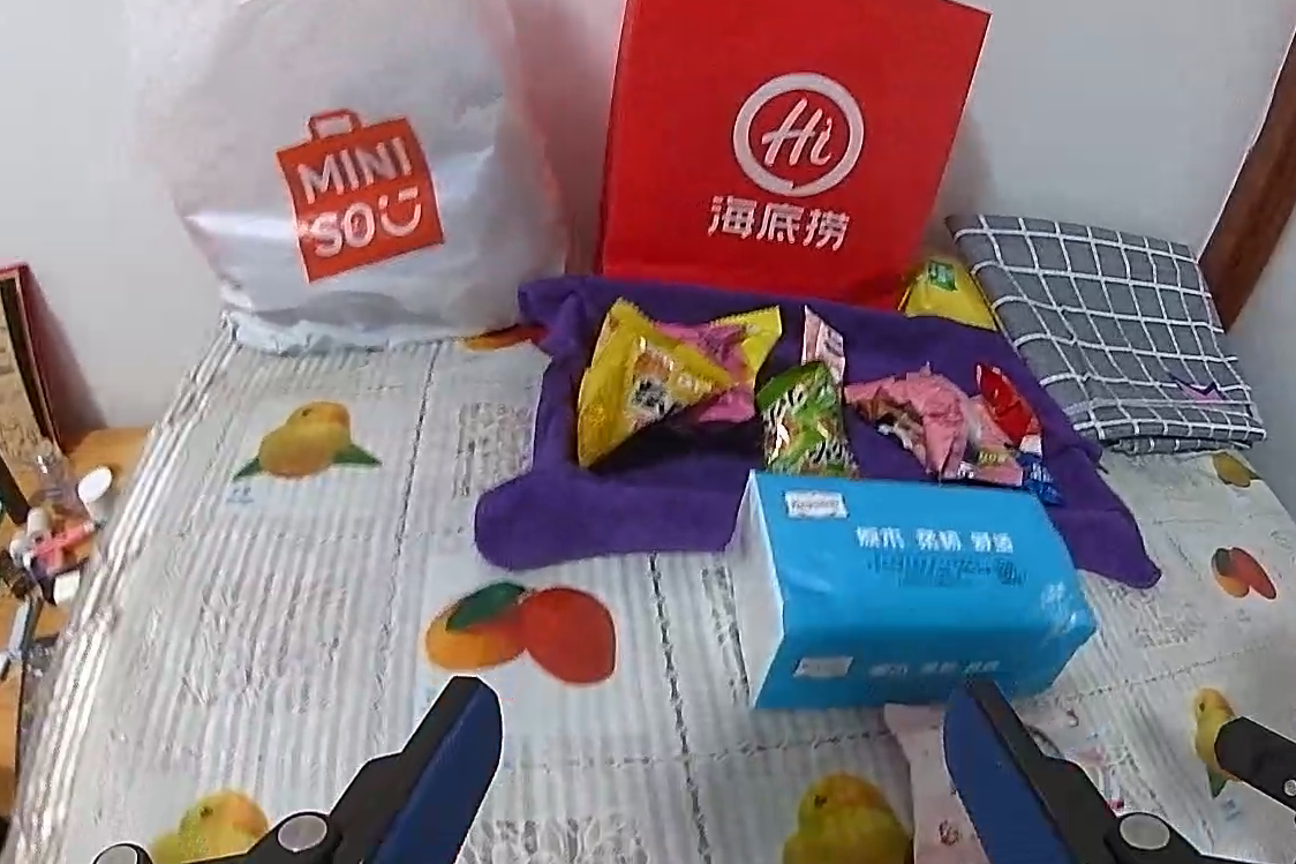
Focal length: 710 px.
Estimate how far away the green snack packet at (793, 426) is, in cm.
39.0
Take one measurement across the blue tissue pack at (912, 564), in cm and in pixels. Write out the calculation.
True size: about 10.0 cm
Edge pixels: (912, 482), (912, 701)
Size in pixels = 701 - 482 = 219 px
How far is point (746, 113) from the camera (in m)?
0.392
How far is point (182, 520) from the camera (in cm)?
29.2
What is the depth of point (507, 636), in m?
0.293
